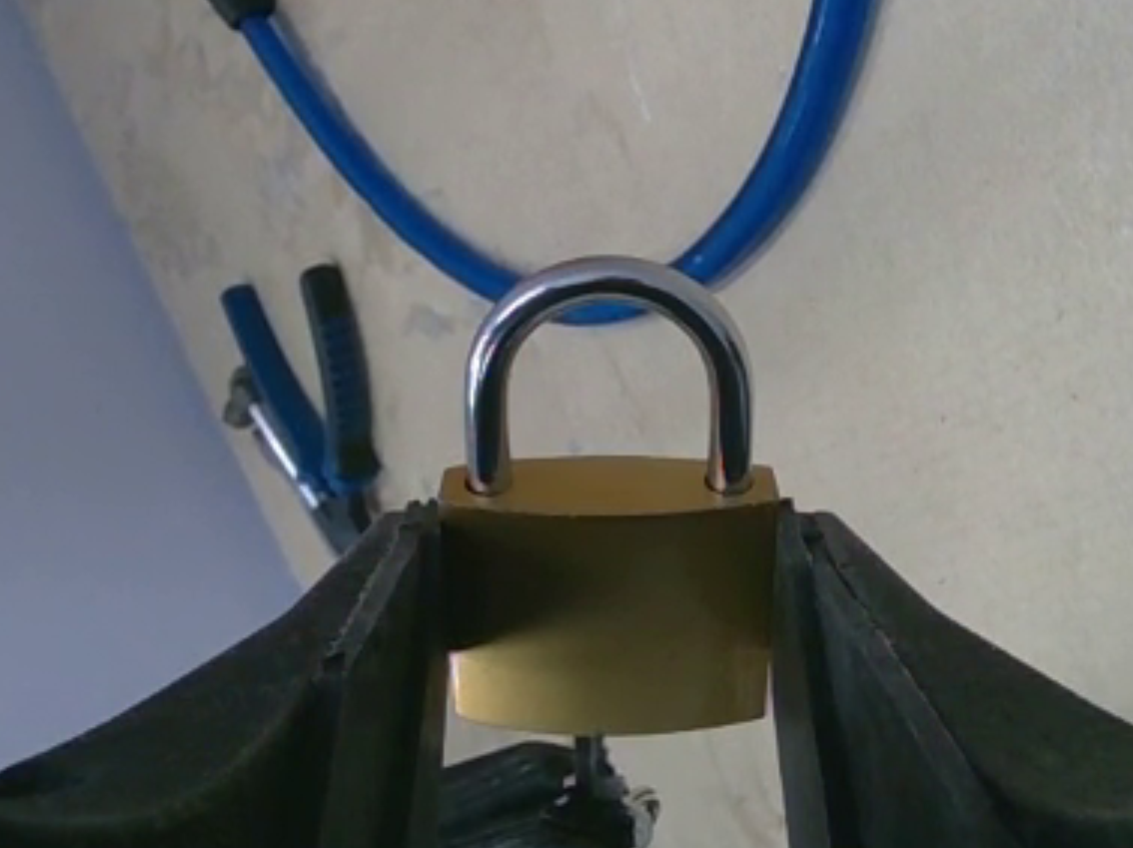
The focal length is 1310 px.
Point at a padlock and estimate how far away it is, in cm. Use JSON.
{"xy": [606, 549], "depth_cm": 14.0}
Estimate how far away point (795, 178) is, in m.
0.33
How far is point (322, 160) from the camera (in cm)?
54.3
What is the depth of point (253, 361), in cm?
63.8
